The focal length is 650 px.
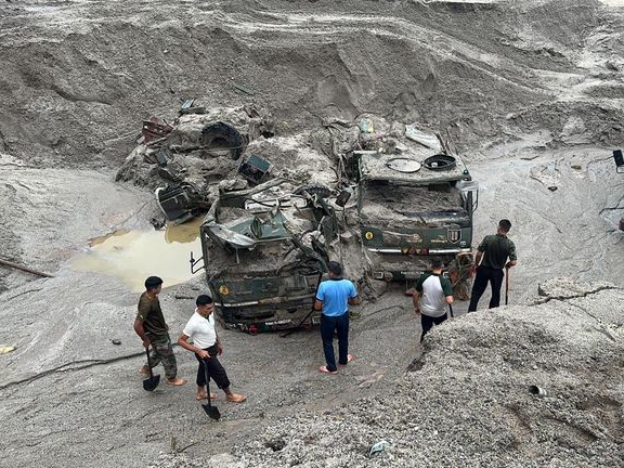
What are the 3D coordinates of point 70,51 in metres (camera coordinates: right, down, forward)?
(-6.73, -5.11, 18.69)

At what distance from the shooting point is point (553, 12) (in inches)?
988

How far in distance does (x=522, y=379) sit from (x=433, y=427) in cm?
107

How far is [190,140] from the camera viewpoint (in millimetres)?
15878

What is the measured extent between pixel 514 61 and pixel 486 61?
4.18 ft

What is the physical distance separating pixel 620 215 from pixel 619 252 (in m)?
1.90

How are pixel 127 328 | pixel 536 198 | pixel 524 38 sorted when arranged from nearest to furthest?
1. pixel 127 328
2. pixel 536 198
3. pixel 524 38

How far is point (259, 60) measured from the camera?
780 inches

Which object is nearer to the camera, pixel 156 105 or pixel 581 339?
pixel 581 339

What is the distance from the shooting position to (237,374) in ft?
26.0

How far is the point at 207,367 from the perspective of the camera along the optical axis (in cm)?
686

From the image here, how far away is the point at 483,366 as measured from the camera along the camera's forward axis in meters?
6.10

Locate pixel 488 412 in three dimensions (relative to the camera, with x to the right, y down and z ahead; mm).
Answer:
(1478, 1497, 5413)

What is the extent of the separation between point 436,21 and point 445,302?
54.6 ft

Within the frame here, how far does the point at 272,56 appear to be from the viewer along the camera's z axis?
1979cm

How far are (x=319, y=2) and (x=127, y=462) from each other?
1974 centimetres

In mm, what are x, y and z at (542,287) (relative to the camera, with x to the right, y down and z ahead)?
(2938, 685, 8191)

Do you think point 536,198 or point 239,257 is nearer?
point 239,257

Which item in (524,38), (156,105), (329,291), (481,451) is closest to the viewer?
(481,451)

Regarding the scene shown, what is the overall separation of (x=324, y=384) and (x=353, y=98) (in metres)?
13.1

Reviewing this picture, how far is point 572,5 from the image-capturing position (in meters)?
25.9

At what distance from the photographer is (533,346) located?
6.33 metres

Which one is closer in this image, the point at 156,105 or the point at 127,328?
the point at 127,328
